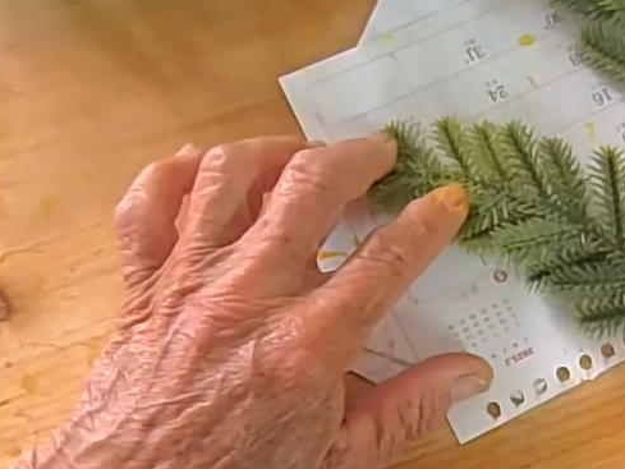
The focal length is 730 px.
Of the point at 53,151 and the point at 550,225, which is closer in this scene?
the point at 550,225

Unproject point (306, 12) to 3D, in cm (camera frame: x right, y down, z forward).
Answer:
(-0.1, -8.3, 28.3)

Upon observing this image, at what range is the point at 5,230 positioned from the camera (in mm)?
263

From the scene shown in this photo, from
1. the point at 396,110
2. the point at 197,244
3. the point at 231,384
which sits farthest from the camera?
the point at 396,110

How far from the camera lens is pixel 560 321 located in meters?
0.23

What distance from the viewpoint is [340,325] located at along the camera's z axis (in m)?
0.20

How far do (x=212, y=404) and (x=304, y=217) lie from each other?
56mm

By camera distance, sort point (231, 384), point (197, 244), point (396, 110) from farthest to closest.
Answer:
point (396, 110)
point (197, 244)
point (231, 384)

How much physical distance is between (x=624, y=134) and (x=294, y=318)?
14.1cm

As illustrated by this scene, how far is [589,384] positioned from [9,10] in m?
0.25

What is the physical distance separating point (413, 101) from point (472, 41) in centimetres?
3.2

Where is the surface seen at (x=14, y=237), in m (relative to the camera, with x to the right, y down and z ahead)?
(-0.099, 0.002, 0.263)

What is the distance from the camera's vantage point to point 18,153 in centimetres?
27.2

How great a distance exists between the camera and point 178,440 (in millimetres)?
188

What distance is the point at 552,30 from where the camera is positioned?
26.4cm

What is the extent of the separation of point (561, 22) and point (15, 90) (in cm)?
19.8

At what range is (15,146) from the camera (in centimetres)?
27.3

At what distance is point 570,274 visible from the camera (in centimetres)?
22.6

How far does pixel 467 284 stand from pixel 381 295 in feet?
0.15

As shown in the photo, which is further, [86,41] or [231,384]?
[86,41]

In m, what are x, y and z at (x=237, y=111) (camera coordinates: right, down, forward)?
(-0.026, -0.043, 0.269)

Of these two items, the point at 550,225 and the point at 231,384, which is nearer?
the point at 231,384

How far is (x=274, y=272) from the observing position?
20.1 cm
